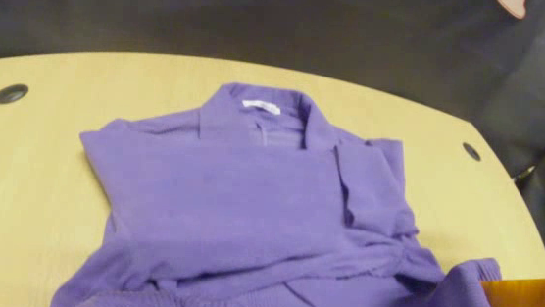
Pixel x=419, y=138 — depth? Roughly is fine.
It's roughly 57 centimeters from the lens.

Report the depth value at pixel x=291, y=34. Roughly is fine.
Its depth is about 56 centimeters.

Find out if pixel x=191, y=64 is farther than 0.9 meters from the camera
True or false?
False

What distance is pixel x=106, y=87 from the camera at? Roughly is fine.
44 centimeters.

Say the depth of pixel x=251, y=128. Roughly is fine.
It's roughly 39 centimeters from the lens.

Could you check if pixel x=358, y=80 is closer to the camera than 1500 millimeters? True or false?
True

